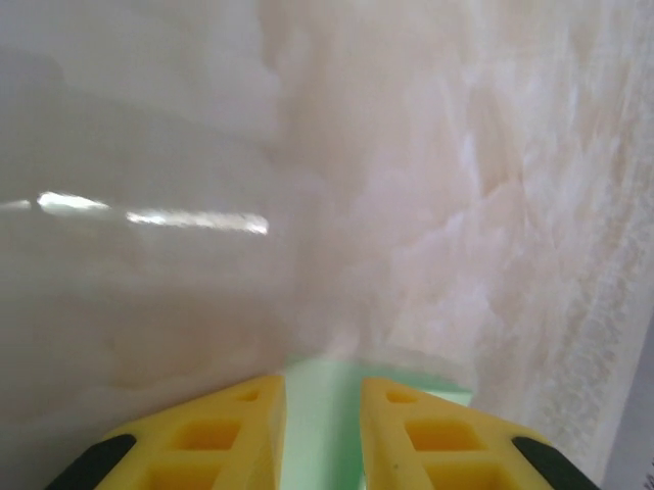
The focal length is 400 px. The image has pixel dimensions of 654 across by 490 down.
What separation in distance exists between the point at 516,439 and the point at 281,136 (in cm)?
6.6

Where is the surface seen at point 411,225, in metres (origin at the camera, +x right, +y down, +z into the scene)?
(0.026, -0.007, 0.113)

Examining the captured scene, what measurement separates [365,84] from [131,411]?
8.1 centimetres

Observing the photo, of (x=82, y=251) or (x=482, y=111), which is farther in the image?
(x=482, y=111)

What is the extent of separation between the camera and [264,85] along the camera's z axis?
0.07 meters

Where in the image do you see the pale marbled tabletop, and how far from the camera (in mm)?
(409, 204), 110 mm

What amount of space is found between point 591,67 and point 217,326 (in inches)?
7.77

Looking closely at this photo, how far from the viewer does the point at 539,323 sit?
209mm

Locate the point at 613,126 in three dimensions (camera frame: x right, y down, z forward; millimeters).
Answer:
(161, -67, 219)

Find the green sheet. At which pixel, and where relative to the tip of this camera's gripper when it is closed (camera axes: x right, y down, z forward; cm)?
(319,424), offset (-0.1, 1.2, 1.1)

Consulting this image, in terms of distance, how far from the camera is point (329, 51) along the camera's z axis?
81 mm

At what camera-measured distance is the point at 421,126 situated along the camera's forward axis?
0.11m

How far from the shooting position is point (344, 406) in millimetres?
111

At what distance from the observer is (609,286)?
0.30 meters

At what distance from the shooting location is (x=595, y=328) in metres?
0.30

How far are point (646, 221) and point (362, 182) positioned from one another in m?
0.35

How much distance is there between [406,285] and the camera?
11.8cm

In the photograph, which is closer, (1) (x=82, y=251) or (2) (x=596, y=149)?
(1) (x=82, y=251)

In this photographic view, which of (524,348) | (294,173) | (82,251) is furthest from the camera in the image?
(524,348)
